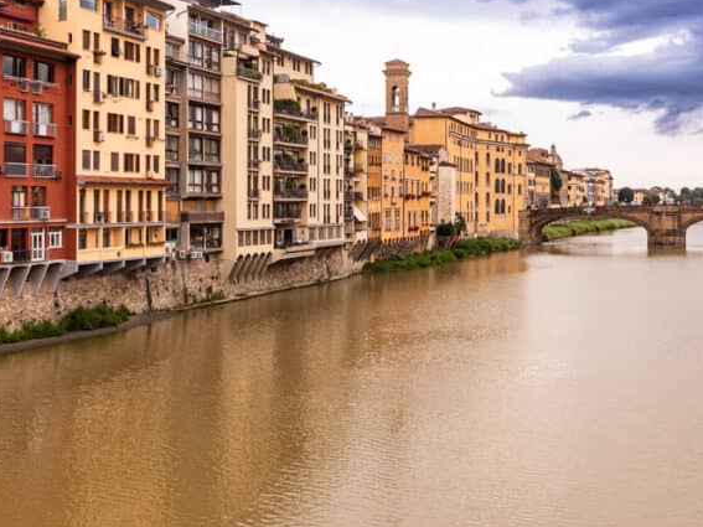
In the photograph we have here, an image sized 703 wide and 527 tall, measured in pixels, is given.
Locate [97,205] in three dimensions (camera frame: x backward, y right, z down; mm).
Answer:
(-41546, -11324, -2636)

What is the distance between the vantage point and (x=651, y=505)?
21.6 meters

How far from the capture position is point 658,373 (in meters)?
35.9

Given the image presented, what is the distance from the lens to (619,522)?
20539 millimetres

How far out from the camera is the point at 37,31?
39.4 meters

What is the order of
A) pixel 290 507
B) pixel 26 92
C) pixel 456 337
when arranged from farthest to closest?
pixel 456 337 → pixel 26 92 → pixel 290 507

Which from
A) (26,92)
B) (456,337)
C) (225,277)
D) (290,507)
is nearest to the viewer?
(290,507)

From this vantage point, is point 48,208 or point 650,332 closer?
point 48,208

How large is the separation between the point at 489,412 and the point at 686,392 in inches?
311

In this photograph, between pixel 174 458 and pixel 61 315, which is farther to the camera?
pixel 61 315

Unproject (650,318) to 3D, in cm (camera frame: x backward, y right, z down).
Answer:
(-5134, 1677, 304)

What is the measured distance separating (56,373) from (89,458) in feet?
32.9

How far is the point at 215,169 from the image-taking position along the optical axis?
51.4m

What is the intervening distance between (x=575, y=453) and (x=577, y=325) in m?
23.8

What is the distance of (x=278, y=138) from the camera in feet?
188

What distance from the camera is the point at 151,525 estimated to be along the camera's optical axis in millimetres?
20453

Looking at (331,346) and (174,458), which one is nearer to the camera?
(174,458)

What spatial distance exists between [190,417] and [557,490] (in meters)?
11.9

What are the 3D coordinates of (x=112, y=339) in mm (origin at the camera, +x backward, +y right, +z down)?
(-40907, -10393, 3248)

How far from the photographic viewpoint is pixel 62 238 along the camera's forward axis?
39905mm

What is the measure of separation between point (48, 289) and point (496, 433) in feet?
71.1

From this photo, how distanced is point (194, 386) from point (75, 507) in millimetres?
11650

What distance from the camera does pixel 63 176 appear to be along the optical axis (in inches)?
1564
